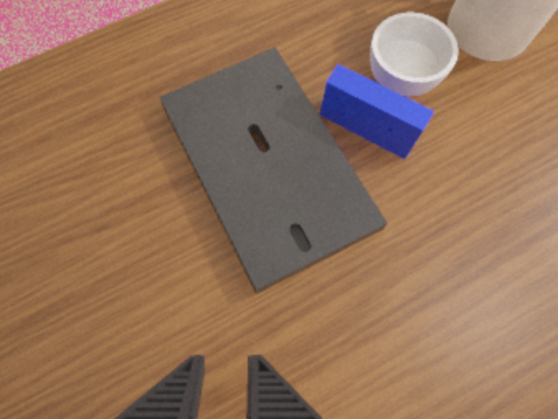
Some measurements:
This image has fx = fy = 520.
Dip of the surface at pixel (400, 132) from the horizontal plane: 90°
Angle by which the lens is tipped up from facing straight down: 19°
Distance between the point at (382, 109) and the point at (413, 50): 5 inches
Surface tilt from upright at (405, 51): 90°
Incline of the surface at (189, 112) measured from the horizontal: 0°
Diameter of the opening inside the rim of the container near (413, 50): 3 inches
